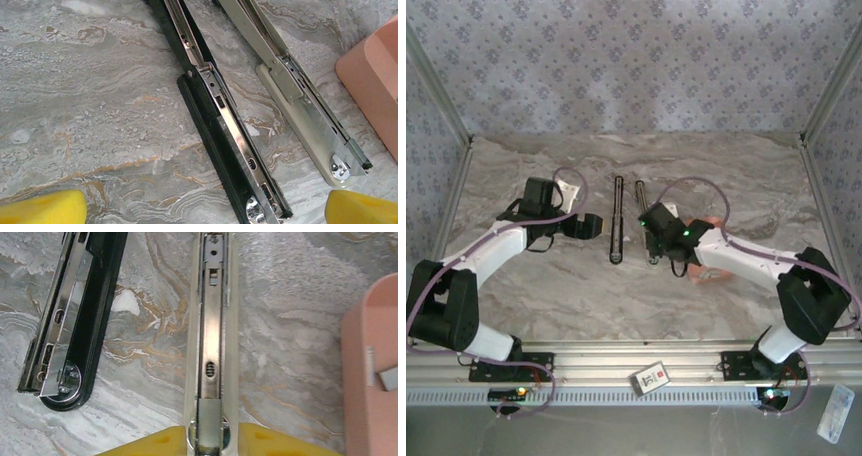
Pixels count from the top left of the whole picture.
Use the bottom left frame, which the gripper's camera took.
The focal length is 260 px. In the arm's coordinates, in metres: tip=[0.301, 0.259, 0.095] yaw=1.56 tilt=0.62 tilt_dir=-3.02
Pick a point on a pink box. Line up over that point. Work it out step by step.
Pink box: at (380, 399)
Spot straight below the gripper: (220, 420)
Gap right in the image ≈ 0.099 m
Gap up in the image ≈ 0.007 m
Image right, in the arm's axes = (cos(yaw), sin(yaw)) = (cos(1.56), sin(1.56)) = (0.011, 1.000)
Image up, in the arm's axes = (-sin(yaw), cos(yaw)) = (-1.000, 0.011)
Move = gap right × image right + gap up × image up = 0.099 × (0.011, 1.000) + 0.007 × (-1.000, 0.011) = (-0.006, 0.099) m
Target = tip + move = (0.301, 0.259) + (-0.006, 0.099) = (0.295, 0.358) m
Length of the move = √((-0.006)² + 0.099²) = 0.099 m
Lined up to begin with (within 0.02 m)? 0.099 ≥ 0.02, so no
